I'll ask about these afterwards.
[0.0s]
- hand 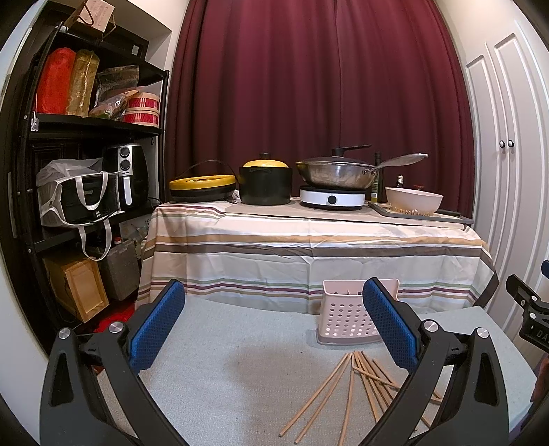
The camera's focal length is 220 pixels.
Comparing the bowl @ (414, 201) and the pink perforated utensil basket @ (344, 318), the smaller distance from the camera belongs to the pink perforated utensil basket.
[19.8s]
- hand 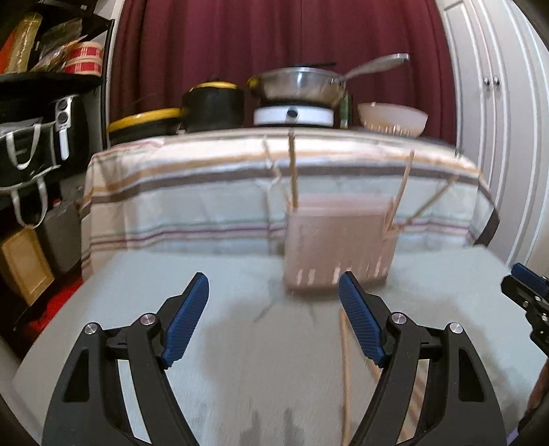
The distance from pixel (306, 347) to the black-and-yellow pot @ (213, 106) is 65.5 centimetres.
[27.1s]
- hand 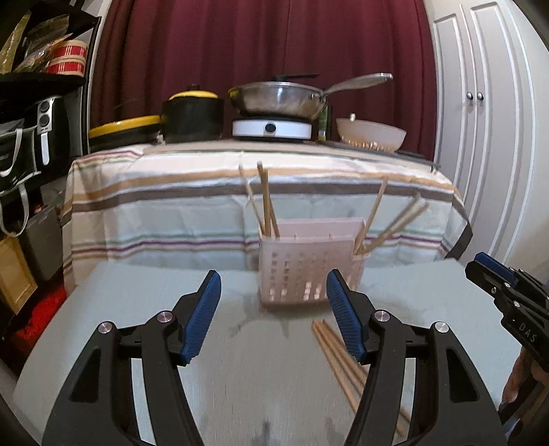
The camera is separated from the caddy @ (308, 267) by 32.0 centimetres.
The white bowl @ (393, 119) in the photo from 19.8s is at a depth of 48.2 centimetres.
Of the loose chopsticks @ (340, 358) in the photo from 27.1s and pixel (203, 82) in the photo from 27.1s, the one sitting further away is pixel (203, 82) in the photo from 27.1s.
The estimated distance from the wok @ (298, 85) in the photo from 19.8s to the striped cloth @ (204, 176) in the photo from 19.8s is 34.5 centimetres.
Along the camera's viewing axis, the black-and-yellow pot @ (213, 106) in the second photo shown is 57.6 centimetres out.
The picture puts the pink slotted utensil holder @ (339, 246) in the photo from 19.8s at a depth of 29.5 centimetres.
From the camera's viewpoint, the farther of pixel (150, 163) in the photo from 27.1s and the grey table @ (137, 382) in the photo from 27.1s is pixel (150, 163) in the photo from 27.1s.
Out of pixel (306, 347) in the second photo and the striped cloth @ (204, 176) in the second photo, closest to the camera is pixel (306, 347) in the second photo.
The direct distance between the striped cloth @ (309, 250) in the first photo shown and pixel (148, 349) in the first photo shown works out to 58.2 centimetres.
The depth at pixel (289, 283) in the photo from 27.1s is 33.1 centimetres.
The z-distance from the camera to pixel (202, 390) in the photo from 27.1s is 20.5 centimetres.
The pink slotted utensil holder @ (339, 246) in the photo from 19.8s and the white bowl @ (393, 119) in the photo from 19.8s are 44.0 centimetres apart.
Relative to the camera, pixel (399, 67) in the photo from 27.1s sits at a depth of 74.3 centimetres.
